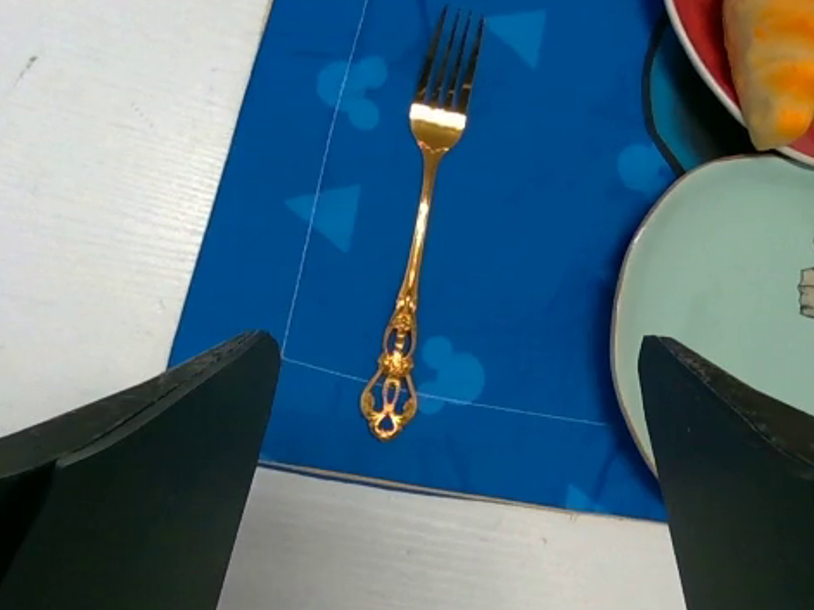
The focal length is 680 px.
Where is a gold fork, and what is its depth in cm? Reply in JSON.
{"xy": [436, 114], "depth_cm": 33.0}
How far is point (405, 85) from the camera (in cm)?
32.7
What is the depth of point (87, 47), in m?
0.29
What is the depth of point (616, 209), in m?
0.35
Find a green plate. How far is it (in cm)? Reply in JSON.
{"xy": [763, 265], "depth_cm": 36.8}
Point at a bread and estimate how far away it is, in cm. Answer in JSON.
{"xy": [797, 14], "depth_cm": 32.9}
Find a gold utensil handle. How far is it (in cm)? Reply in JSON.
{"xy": [386, 412], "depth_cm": 30.9}
